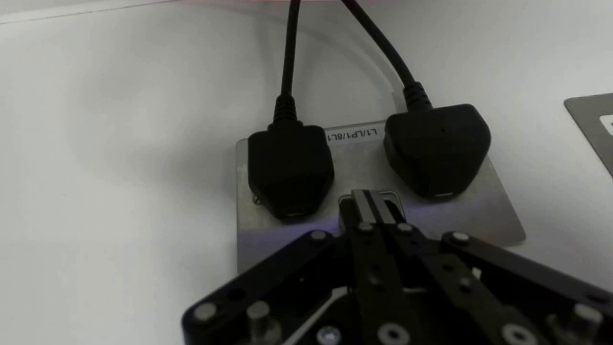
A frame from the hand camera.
Of the plug at [290, 168] and the point at [558, 320], the more remote from the camera is the plug at [290, 168].
The point at [73, 225] has a depth from the camera of 0.191 meters.
The direct distance between the metal wall socket plate at [479, 211] and the point at [508, 52] works out to 0.128 meters.
The distance between the lens and the metal wall socket plate at [479, 211] is 0.174 meters.
Measured from the camera, the point at [158, 92] is 0.238 meters away.
From the lens, the point at [415, 104] is about 0.193 meters away.
The straight-line distance between the plug at [290, 168] and the point at [415, 104] is 0.086 meters.
